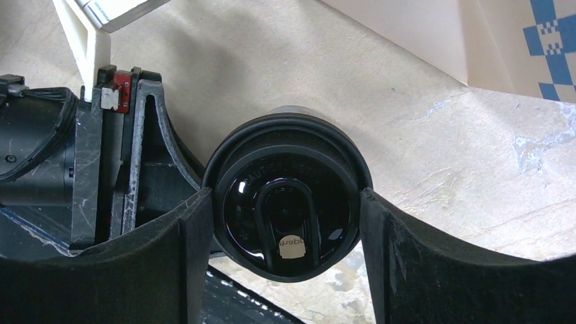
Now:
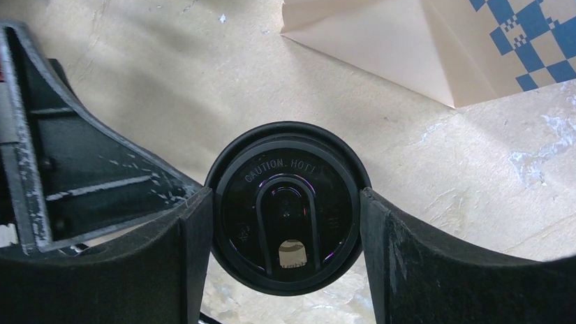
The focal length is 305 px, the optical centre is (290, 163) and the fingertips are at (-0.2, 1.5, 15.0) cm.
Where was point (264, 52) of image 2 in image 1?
[270, 2]
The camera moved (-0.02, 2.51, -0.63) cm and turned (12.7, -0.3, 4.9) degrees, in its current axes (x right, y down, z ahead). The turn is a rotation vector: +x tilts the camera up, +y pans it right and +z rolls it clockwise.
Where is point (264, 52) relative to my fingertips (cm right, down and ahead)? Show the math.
In image 1: (270, 2)
Lens distortion: small
Corrected for the turn = (270, 2) rotated by (-12.7, 0.3, -4.9) degrees = (263, 82)
Shift in y = 82 − 52 = 30 px
Pixels from centre = 82 − 163 = -81 px
Depth = (focal length × move down − pixels from centre × move ahead) ÷ shift = (305 × 2.51 − (-81) × (-0.63)) ÷ 30 = (765.55 − 51.03) ÷ 30 = 714.52 ÷ 30 = 23.8 cm
Right of the camera = (x − centre x) × depth ÷ focal length = (264 − 290) × 23.8 ÷ 305 = -2.0 cm
Down from the camera = (y − centre y) × depth ÷ focal length = (52 − 163) × 23.8 ÷ 305 = -8.7 cm
Offset = (right, down, depth) − fingertips = (-2.0, -8.7, 23.8) − (-0.2, 1.5, 15.0) = (-1.8, -10.2, 8.8) cm
If I closed now, would that point be between the fingertips? no
